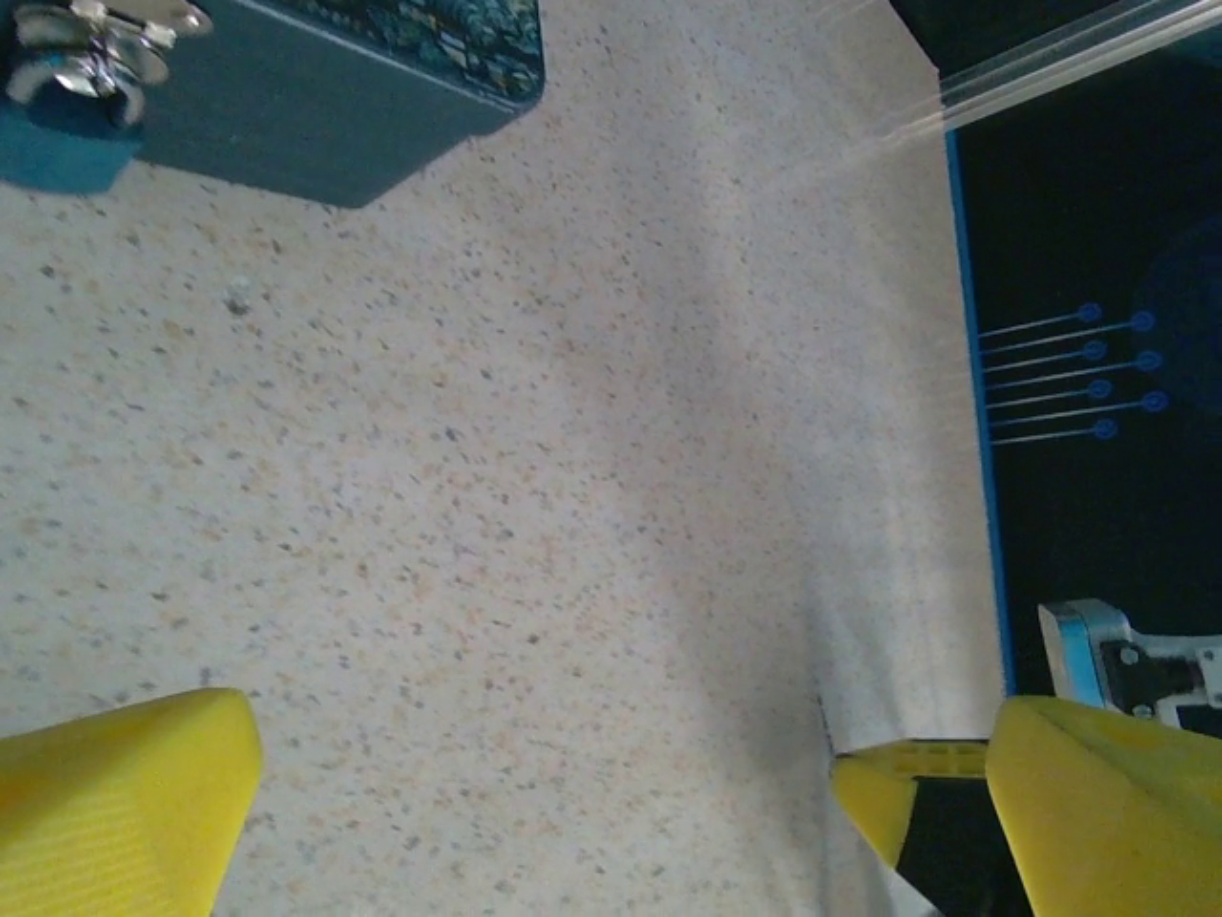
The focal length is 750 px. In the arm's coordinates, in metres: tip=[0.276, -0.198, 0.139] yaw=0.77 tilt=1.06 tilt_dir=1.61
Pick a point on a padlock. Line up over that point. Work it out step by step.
Padlock: pixel (73, 62)
Where the gripper would land: (207, 682)
Error right in the picture ≈ -0.053 m
Error up in the picture ≈ 0.112 m
Picture right, in the arm's axes = (cos(yaw), sin(yaw)) = (cos(0.77), sin(0.77)) = (0.718, 0.696)
Picture up, in the arm's axes = (-sin(yaw), cos(yaw)) = (-0.696, 0.718)
Move = error right × picture right + error up × picture up = -0.053 × (0.718, 0.696) + 0.112 × (-0.696, 0.718) = (-0.116, 0.044) m
Target = tip + move = (0.276, -0.198) + (-0.116, 0.044) = (0.160, -0.154) m
Length of the move = √((-0.116)² + 0.044²) = 0.124 m
Lined up to begin with (within 0.02 m)? 0.124 ≥ 0.02, so no
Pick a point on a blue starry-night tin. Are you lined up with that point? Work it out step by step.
Blue starry-night tin: pixel (363, 106)
Where the gripper would land: (207, 682)
Error right in the picture ≈ -0.005 m (as if seen from straight overhead; perspective puts the point's pixel right of the landing spot)
Error up in the picture ≈ 0.124 m
Picture right, in the arm's axes = (cos(yaw), sin(yaw)) = (cos(0.77), sin(0.77)) = (0.718, 0.696)
Picture up, in the arm's axes = (-sin(yaw), cos(yaw)) = (-0.696, 0.718)
Move = error right × picture right + error up × picture up = -0.005 × (0.718, 0.696) + 0.124 × (-0.696, 0.718) = (-0.090, 0.086) m
Target = tip + move = (0.276, -0.198) + (-0.090, 0.086) = (0.186, -0.112) m
Length of the move = √((-0.090)² + 0.086²) = 0.124 m
Lined up (within 0.02 m)? 0.124 ≥ 0.02, so no
